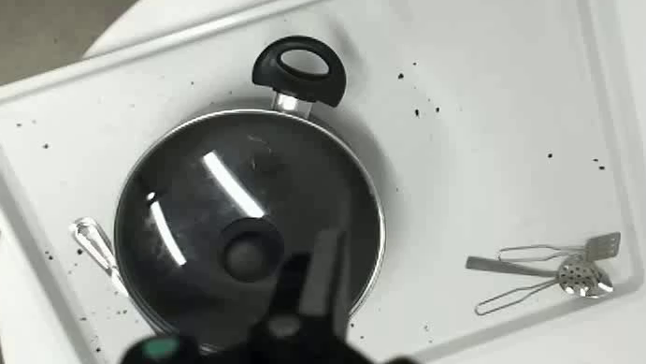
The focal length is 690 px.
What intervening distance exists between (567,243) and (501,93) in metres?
0.197

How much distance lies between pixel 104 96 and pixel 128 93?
0.024 m

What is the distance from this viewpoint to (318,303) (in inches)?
4.92

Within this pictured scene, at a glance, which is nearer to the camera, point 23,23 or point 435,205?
point 435,205

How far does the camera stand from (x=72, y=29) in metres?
1.505

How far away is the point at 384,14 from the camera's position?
70.2cm

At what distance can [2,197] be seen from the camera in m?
0.746

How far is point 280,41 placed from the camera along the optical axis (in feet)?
2.118

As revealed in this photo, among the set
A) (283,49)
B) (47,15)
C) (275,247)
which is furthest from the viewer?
(47,15)

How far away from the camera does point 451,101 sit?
2.384 feet

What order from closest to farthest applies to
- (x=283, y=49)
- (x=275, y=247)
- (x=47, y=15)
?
(x=283, y=49) < (x=275, y=247) < (x=47, y=15)

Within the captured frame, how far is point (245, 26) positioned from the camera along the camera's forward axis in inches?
27.95

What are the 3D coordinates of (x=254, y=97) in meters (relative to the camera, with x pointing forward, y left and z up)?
(0.731, 0.070, 0.088)

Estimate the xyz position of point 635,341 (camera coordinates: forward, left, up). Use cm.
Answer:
(79.9, -38.1, -19.5)

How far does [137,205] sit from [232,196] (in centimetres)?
9.1

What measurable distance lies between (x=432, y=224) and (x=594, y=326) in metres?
0.239

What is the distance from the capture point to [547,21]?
70.5 cm

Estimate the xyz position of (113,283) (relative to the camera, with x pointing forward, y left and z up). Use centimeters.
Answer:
(78.9, 22.7, -11.1)

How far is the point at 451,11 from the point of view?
2.301ft

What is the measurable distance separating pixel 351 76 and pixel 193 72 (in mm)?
163

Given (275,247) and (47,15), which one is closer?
(275,247)

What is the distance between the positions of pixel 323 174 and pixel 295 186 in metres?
0.034

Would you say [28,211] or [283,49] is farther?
[28,211]
